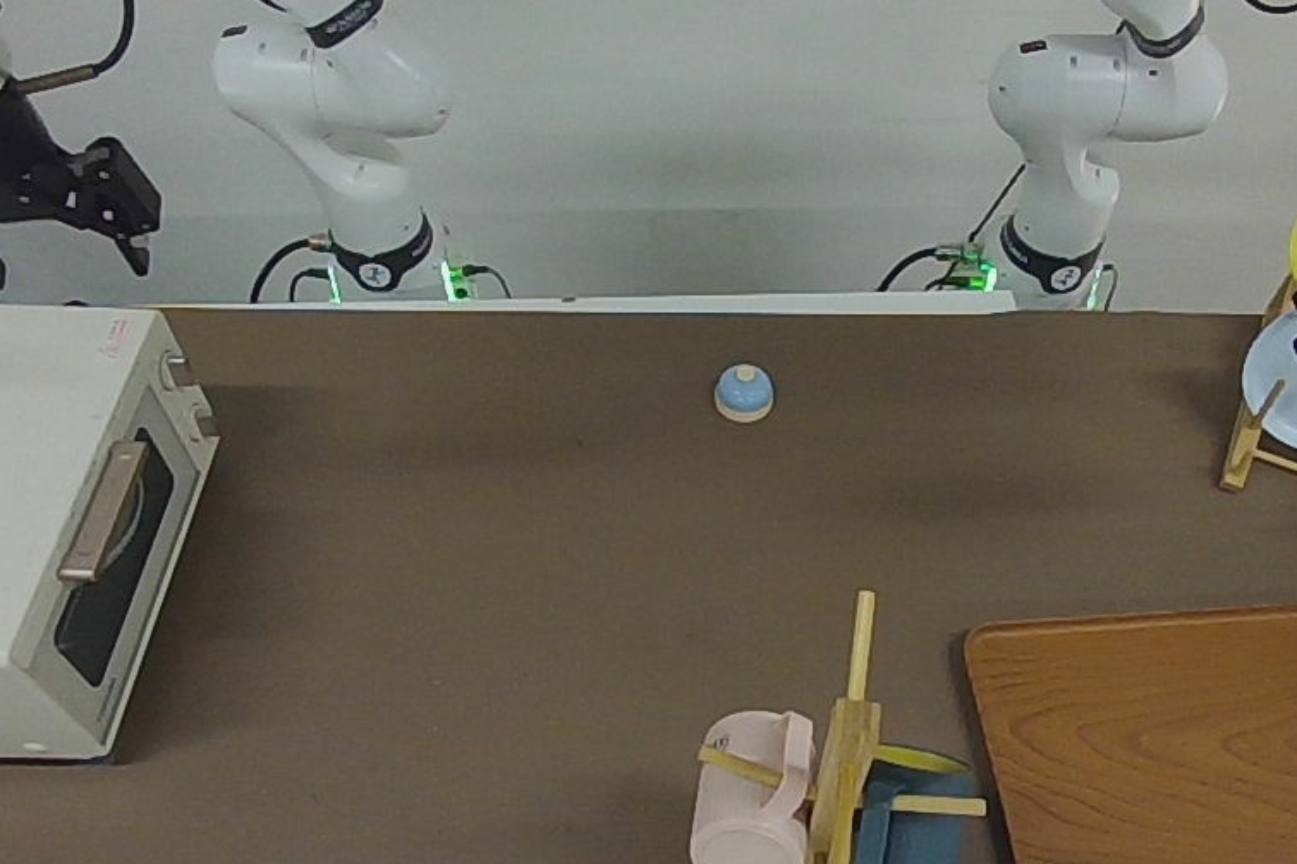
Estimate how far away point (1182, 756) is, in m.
0.925
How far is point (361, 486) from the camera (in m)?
1.086
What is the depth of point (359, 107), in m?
1.091
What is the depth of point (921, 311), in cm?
125.2
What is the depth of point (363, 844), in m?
0.876
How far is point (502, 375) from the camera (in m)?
1.183
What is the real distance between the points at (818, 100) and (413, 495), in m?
1.033
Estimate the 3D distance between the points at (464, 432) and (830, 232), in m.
1.037
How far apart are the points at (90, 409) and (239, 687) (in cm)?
27.1
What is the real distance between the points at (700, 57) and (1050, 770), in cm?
123.2
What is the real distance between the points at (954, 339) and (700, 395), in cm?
30.9
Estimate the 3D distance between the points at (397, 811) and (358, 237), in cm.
69.3
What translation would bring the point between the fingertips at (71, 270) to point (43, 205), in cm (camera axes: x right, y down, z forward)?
3.1, -2.1, -7.8
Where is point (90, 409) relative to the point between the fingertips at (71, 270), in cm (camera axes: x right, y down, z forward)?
-8.2, 7.8, 16.1
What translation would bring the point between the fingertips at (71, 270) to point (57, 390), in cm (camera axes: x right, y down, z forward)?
-11.5, 6.1, 17.1
